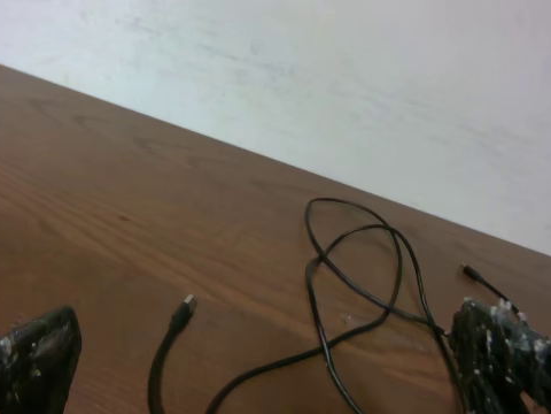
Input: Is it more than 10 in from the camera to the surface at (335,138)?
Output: yes
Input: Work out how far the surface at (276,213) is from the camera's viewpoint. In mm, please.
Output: 486 mm
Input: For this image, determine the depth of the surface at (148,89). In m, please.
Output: 0.63 m
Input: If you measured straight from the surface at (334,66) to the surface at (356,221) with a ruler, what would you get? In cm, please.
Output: 23 cm
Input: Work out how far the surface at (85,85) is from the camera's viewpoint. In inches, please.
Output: 26 in
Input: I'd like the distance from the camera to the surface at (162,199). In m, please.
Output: 0.44 m
